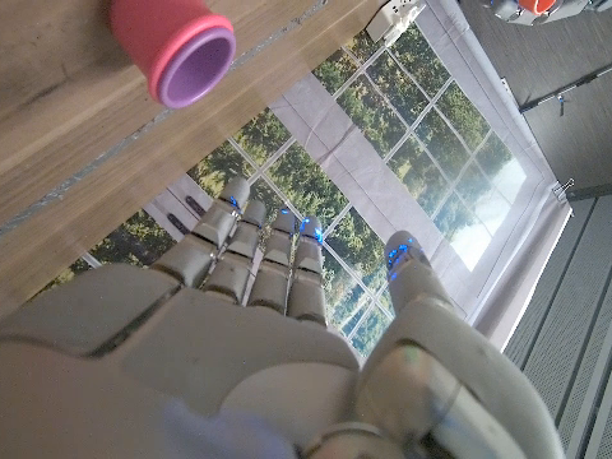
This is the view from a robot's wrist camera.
**Question:** What's the distance between pixel column 573, row 281 and the pink cup at column 175, row 37? A rough figure will do.
**Answer:** Roughly 191 cm

**Question:** Which of these is closer to the viewer: pixel column 608, row 407 or the pink cup at column 175, row 37?
**Answer:** The pink cup at column 175, row 37

**Question:** Depth-wise, pixel column 573, row 281 or pixel column 459, row 117: which comes first?
**Answer:** Pixel column 459, row 117

**Question:** is pixel column 139, row 24 further away than 7.1 cm from cam
Return a boolean.
**Answer:** True

**Question:** the camera and pixel column 284, row 49 less than 100 cm apart? Return a boolean.
**Answer:** True

**Question:** Which is the far one, pixel column 219, row 161 or pixel column 545, row 50?
**Answer:** Pixel column 545, row 50

**Question:** how far apart pixel column 608, row 407 and pixel column 139, row 24
A rough figure will do.
**Answer:** Roughly 166 cm

